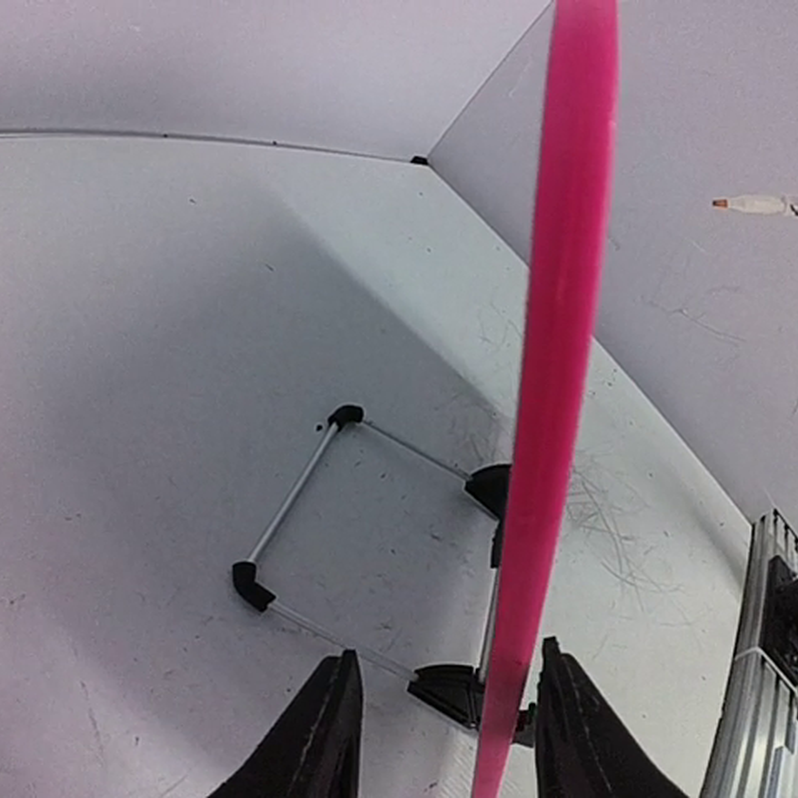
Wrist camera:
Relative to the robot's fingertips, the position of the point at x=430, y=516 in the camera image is higher.
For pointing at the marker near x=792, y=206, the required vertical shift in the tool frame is up.
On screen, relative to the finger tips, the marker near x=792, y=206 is higher.
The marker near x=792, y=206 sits 23.9 centimetres from the gripper's fingertips.
